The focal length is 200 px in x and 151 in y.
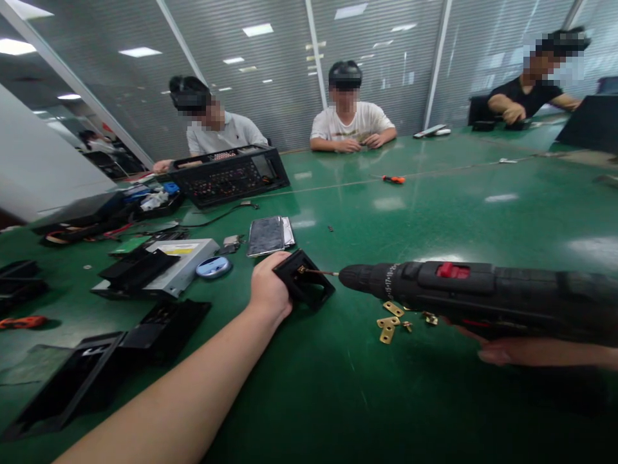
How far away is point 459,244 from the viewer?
354 millimetres

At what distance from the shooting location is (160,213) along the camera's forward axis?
0.780 meters

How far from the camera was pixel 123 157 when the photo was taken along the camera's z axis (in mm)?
6129

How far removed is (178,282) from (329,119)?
152.7 cm

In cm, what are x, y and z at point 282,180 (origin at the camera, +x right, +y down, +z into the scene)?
(-10.3, -27.4, 83.0)

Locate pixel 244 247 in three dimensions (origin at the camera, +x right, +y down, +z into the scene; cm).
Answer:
(-14.9, 4.9, 48.6)

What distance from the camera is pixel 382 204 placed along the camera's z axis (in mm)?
552

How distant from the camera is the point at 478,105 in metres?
1.419

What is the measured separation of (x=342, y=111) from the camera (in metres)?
1.304

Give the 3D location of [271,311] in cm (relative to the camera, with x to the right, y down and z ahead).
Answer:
(-4.4, 12.8, 24.3)

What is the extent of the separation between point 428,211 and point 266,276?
429mm

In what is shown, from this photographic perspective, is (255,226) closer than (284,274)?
No

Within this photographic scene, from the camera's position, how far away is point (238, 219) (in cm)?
68.1

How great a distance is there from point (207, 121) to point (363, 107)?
0.970 metres

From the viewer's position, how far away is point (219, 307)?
34.3 centimetres

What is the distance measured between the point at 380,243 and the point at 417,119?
2.934 meters

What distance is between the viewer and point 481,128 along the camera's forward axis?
42.54 inches

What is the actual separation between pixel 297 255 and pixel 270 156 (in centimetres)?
60.2

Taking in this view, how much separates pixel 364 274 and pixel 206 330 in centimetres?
28.2
